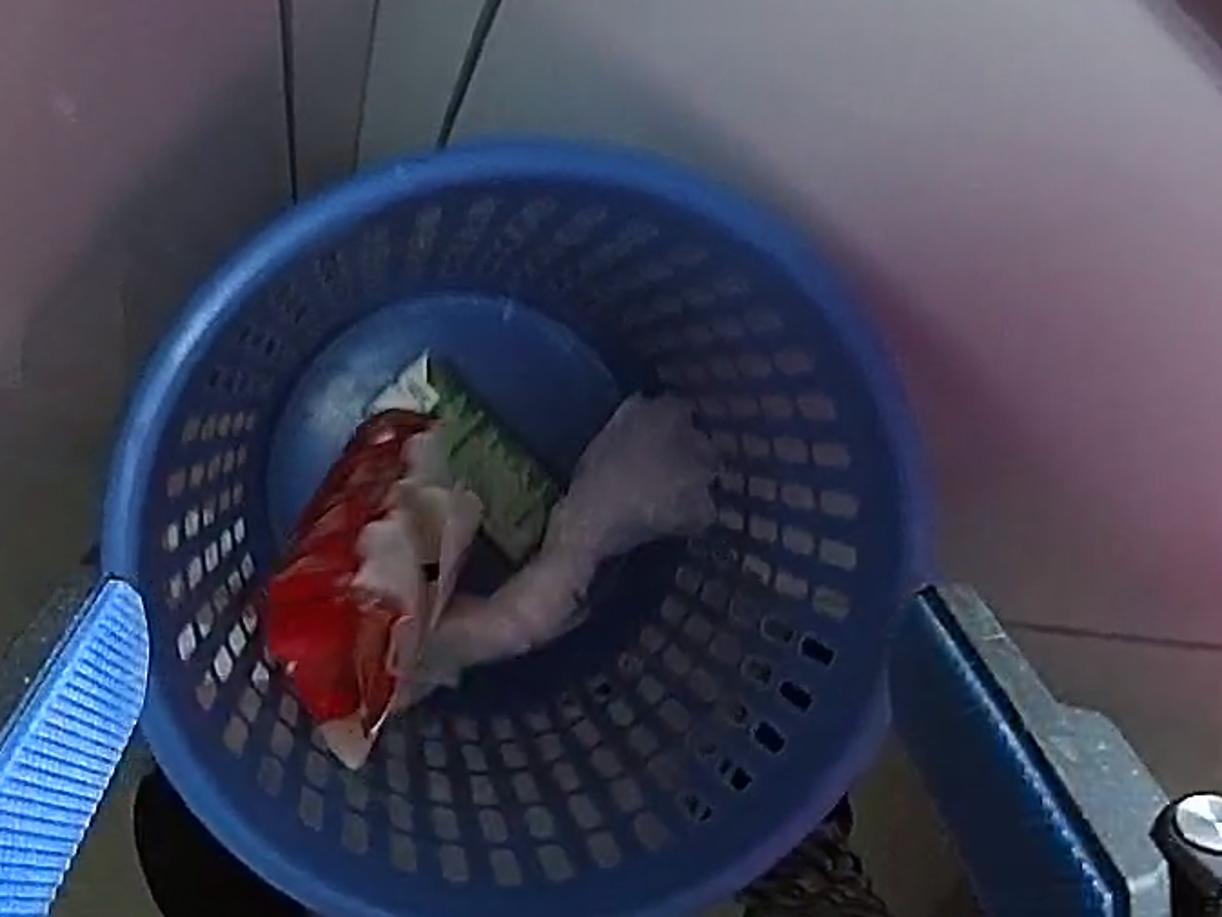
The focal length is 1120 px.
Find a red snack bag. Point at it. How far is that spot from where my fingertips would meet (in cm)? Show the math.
Where the fingertips would meet: pixel (505, 589), depth ≈ 13.1 cm
Red snack bag: pixel (385, 529), depth ≈ 45.1 cm
Ahead = object depth − fingertip depth = 45.1 − 13.1 = 32.0 cm
Right of the fingertips ≈ -4.9 cm
Down from the fingertips ≈ 6.0 cm
Distance = √(ahead² + right² + down²) = √(32.0² + (-4.9)² + 6.0²) = 32.9 cm
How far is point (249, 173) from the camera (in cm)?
42.6
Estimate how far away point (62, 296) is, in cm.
32.6
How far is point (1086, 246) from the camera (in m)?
0.26
